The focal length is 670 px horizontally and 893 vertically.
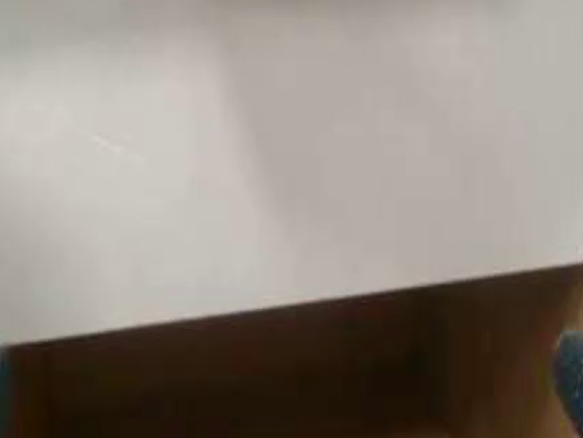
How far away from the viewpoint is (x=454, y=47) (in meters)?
0.316

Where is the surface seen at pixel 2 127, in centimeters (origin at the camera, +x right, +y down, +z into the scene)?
(-13.2, -3.1, 29.9)

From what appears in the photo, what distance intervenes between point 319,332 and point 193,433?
0.147m

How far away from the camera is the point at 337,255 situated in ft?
1.101

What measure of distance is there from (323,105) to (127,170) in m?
0.094

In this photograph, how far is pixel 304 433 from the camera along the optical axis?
0.605 meters

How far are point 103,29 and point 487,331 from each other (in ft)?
1.087

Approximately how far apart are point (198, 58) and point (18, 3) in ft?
0.261

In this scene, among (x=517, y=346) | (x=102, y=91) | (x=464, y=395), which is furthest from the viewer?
(x=464, y=395)

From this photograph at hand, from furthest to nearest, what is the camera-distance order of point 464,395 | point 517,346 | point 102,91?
point 464,395
point 517,346
point 102,91

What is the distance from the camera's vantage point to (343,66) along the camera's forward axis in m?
0.312

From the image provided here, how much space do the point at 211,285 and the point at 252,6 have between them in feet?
0.333

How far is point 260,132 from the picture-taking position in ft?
1.034

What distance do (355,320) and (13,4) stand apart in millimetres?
449

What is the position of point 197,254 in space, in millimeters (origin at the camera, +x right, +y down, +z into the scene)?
(-46, 13, 327)

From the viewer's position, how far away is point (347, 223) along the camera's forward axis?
0.332 m

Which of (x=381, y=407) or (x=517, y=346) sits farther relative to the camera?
(x=381, y=407)

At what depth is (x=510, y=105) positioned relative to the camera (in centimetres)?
32.6

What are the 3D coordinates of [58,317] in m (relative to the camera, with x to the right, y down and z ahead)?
(-0.116, 0.037, 0.324)

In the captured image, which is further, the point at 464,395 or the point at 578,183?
the point at 464,395

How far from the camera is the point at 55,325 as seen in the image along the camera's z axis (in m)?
0.324

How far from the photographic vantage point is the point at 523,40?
319 millimetres

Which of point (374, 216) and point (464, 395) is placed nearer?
point (374, 216)
